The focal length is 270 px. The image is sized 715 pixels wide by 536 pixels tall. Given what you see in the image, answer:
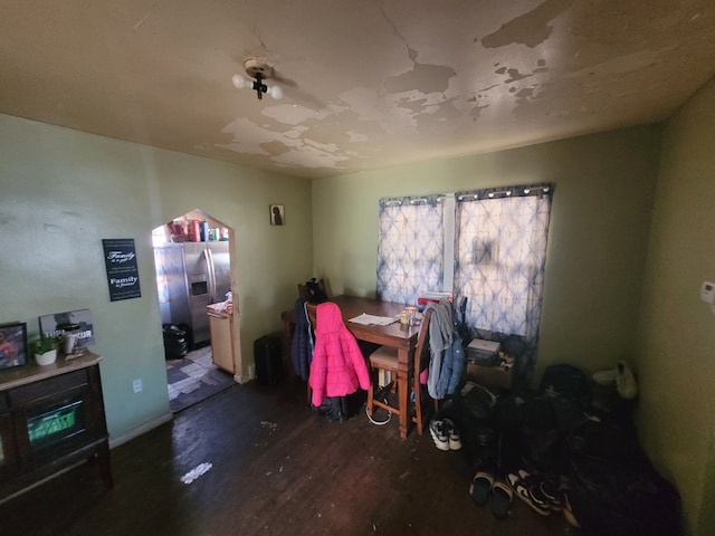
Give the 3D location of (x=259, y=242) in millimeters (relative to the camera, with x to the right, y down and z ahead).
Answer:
(-1179, -303, 3248)

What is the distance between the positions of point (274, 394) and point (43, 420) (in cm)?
169

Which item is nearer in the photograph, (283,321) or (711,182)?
(711,182)

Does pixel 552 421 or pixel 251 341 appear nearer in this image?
pixel 552 421

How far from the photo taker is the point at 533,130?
80.0 inches

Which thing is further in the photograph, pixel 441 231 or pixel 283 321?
pixel 283 321

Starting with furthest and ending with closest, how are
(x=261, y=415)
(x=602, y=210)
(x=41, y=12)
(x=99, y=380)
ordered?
1. (x=261, y=415)
2. (x=602, y=210)
3. (x=99, y=380)
4. (x=41, y=12)

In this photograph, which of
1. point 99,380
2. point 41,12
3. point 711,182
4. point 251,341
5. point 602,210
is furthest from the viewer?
point 251,341

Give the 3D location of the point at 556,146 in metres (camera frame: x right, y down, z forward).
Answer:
(1.70, -1.03, 2.29)

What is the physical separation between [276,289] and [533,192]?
9.76 feet

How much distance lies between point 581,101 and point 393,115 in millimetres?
1087

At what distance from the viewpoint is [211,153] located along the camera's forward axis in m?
2.54

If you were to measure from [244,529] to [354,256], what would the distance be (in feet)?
8.90

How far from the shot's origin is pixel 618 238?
2125mm

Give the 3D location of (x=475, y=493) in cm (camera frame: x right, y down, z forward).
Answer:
(76, 145, 173)

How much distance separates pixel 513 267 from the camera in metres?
2.53

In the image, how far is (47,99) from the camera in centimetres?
149

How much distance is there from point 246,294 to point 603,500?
10.6 feet

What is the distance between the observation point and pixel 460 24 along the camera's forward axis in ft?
3.15

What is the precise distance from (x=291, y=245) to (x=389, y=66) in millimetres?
2718

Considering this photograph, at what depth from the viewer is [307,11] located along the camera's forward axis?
0.90m

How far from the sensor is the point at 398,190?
3.15 m

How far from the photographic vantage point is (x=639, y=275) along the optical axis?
6.84 feet
